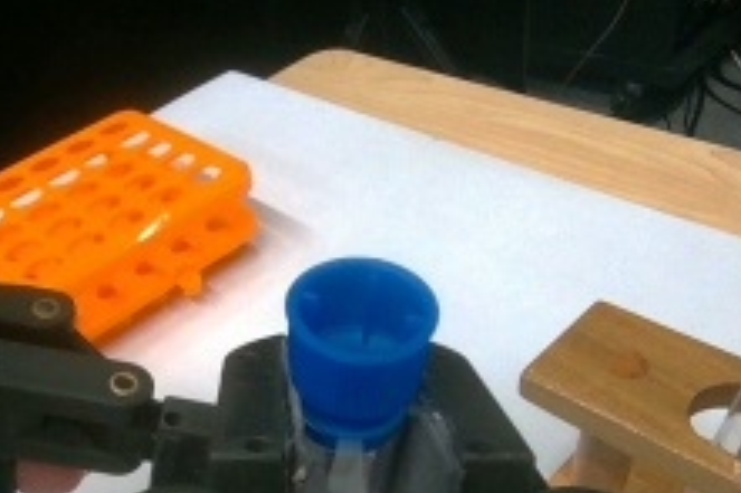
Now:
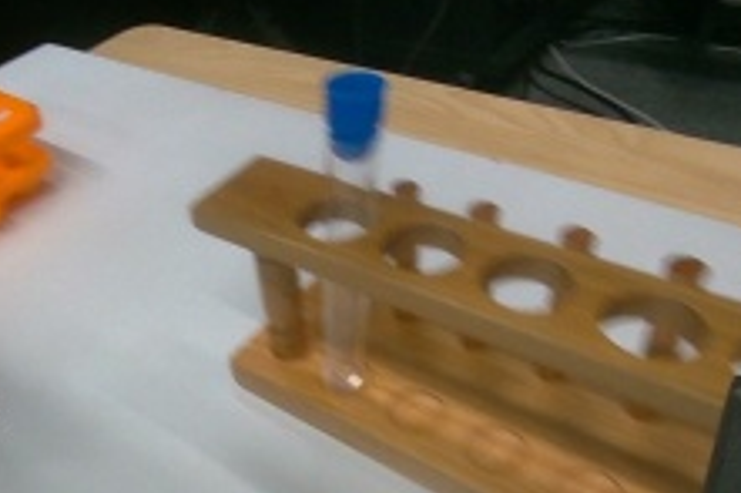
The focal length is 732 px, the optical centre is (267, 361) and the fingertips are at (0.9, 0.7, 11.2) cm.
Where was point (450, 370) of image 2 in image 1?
out of view
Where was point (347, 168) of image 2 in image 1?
out of view
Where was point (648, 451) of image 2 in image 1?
out of view
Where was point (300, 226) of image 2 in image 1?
[689, 425]
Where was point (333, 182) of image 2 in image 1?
out of view
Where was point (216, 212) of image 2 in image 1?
[552, 383]
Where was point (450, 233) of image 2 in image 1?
out of view
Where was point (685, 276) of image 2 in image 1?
out of view
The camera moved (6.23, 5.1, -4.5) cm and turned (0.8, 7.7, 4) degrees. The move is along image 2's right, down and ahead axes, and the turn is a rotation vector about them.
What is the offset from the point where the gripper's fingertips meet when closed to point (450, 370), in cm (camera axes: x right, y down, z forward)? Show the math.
In image 1: out of view, so can't triangulate
Depth ≈ 26.0 cm
Right of the camera = (x − centre x) × depth / focal length = (450 − 267) × 26.0 / 732 = 6.5 cm
Down from the camera = (y − centre y) × depth / focal length = (370 − 361) × 26.0 / 732 = 0.3 cm
From the fingertips = (right, down, depth) − fingertips = (6.5, 0.3, 26.0) − (0.9, 0.7, 11.2) = (5.6, -0.4, 14.8) cm
Would the fingertips close on that exact spot? no
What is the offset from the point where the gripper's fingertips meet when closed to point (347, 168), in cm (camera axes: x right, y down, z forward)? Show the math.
In image 1: out of view, so can't triangulate
Depth ≈ 19.7 cm
Right of the camera = (x − centre x) × depth / focal length = (347 − 267) × 19.7 / 732 = 2.2 cm
Down from the camera = (y − centre y) × depth / focal length = (168 − 361) × 19.7 / 732 = -5.2 cm
From the fingertips = (right, down, depth) − fingertips = (2.2, -5.2, 19.7) − (0.9, 0.7, 11.2) = (1.3, -5.9, 8.5) cm
Would the fingertips close on that exact spot? no
